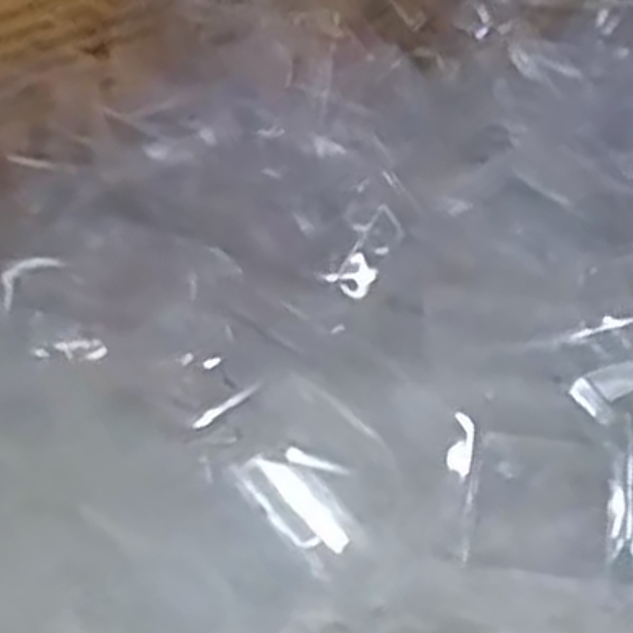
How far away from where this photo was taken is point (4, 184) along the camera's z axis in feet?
1.991

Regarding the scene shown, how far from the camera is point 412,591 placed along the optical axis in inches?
17.66

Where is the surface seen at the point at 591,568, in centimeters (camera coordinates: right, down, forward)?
(10.1, 9.3, 45.1)

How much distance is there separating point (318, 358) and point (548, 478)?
117mm

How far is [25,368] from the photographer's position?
1.757ft

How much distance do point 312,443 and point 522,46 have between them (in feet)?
0.723

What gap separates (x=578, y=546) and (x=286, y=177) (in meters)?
0.228

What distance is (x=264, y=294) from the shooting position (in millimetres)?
564

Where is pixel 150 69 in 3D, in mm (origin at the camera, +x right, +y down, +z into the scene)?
(-84, -124, 642)

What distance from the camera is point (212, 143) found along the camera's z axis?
61.1 cm

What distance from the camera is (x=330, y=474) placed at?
0.492 m

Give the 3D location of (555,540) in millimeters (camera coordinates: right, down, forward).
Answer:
(90, 85, 462)

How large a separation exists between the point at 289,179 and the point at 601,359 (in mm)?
170

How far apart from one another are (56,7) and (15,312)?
0.166 m

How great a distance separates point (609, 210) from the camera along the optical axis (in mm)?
579

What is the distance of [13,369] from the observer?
535 millimetres

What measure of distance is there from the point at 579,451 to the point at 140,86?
29.6 centimetres

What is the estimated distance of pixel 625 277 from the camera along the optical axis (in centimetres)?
56.7
